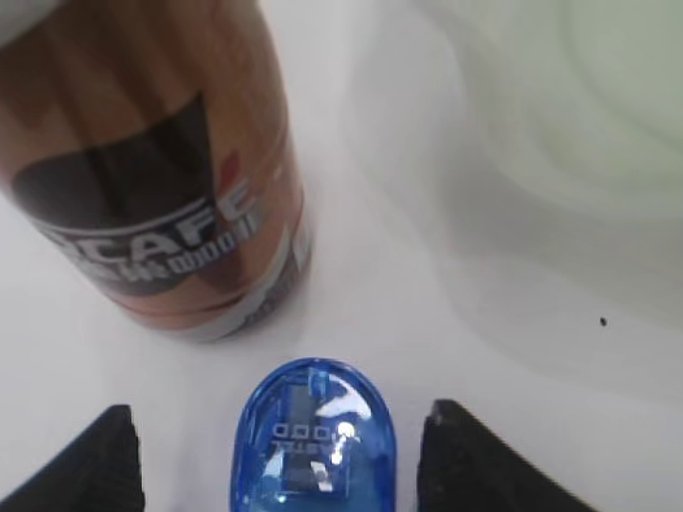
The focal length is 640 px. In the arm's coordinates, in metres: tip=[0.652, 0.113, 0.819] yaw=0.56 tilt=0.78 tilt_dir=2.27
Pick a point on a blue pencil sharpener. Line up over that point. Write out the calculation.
Blue pencil sharpener: pixel (314, 455)
Going straight down, the gripper lands at: (287, 434)
Error right in the image: about 0.006 m
Error up in the image: about -0.005 m
Image right, in the arm's axes = (cos(yaw), sin(yaw)) = (cos(0.56), sin(0.56)) = (0.847, 0.531)
Image up, in the arm's axes = (-sin(yaw), cos(yaw)) = (-0.531, 0.847)
Move = error right * image right + error up * image up = 0.006 * (0.847, 0.531) + (-0.005) * (-0.531, 0.847) = (0.008, -0.001) m
Target = tip + move = (0.652, 0.113) + (0.008, -0.001) = (0.660, 0.112) m
Length of the move = sqrt(0.008^2 + (-0.001)^2) = 0.008 m
Lined up before the move (within 0.02 m)? 0.008 < 0.02, so yes
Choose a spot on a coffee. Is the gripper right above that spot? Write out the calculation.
Coffee: pixel (150, 169)
Going straight down, the gripper lands at: (287, 434)
Error right in the image: about -0.014 m
Error up in the image: about 0.034 m
Image right, in the arm's axes = (cos(yaw), sin(yaw)) = (cos(0.56), sin(0.56)) = (0.847, 0.531)
Image up, in the arm's axes = (-sin(yaw), cos(yaw)) = (-0.531, 0.847)
Move = error right * image right + error up * image up = -0.014 * (0.847, 0.531) + 0.034 * (-0.531, 0.847) = (-0.030, 0.021) m
Target = tip + move = (0.652, 0.113) + (-0.030, 0.021) = (0.622, 0.134) m
Length of the move = sqrt((-0.030)^2 + 0.021^2) = 0.037 m
Lined up (within 0.02 m)? 0.037 >= 0.02, so no
